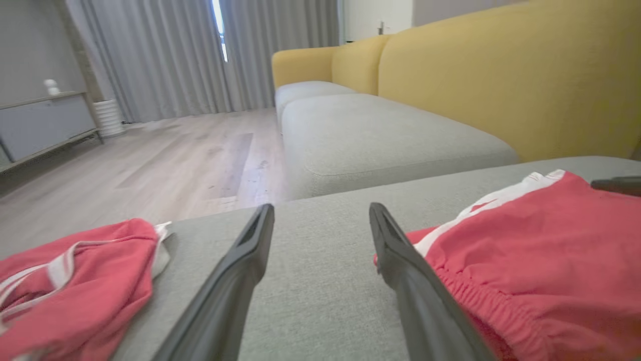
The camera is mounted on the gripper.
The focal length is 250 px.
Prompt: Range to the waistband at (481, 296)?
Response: 4.9 in

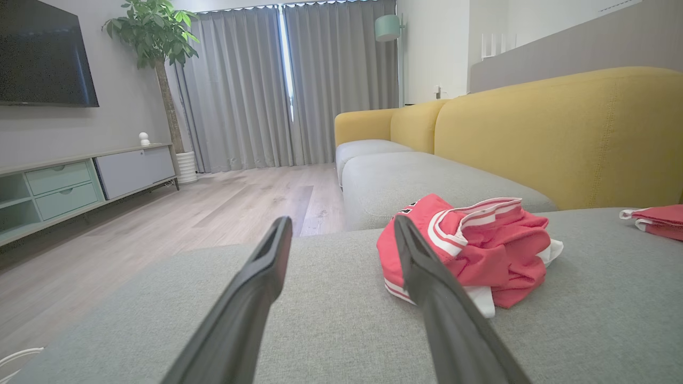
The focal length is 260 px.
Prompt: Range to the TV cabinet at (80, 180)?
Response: 65.1 in

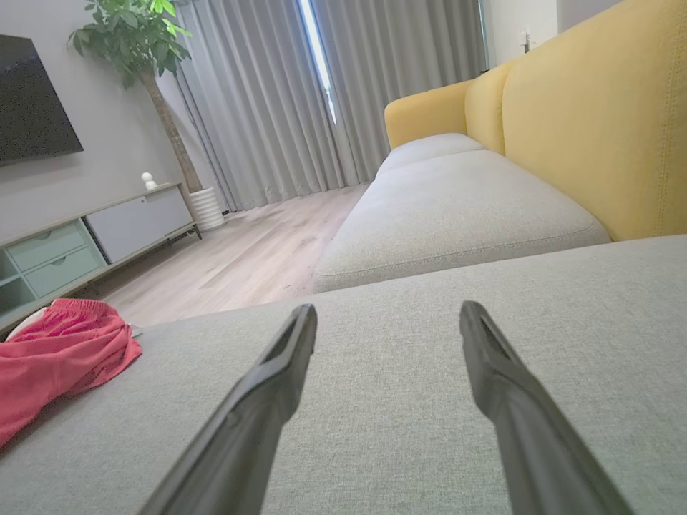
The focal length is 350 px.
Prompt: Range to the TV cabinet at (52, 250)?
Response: 79.3 in

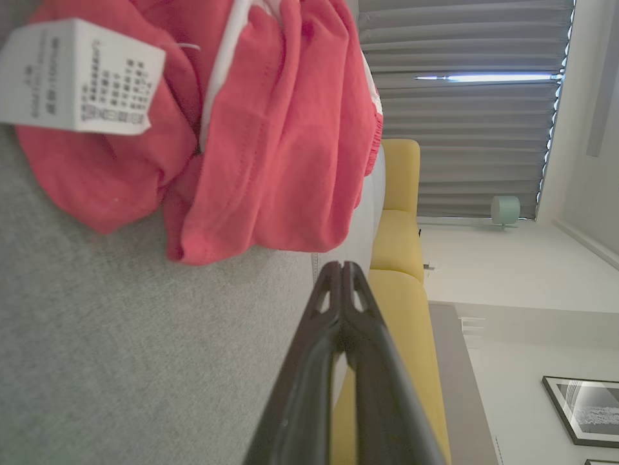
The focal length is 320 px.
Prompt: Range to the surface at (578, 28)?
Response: 105.6 in

